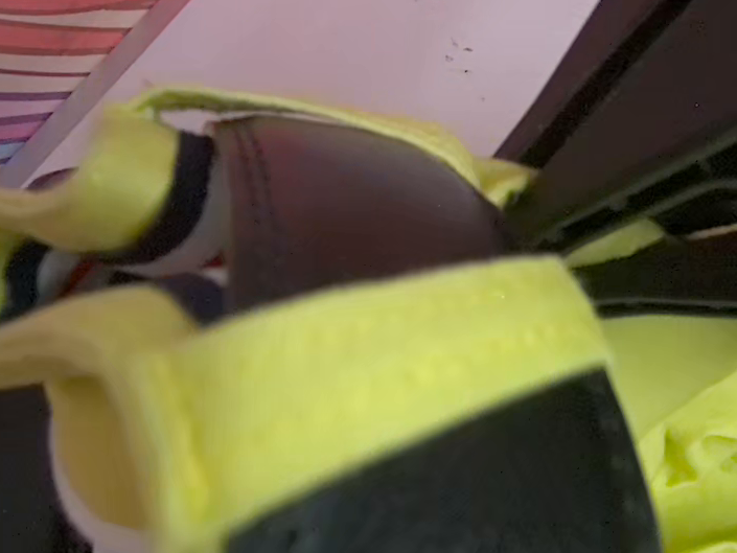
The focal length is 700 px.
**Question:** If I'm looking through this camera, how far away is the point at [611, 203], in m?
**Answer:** About 0.104 meters.

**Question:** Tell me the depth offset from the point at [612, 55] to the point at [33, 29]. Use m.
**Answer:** About 0.365 meters.

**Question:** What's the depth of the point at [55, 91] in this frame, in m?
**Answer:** About 0.494 meters.

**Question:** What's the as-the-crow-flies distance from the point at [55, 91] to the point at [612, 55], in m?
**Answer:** About 0.463 meters.

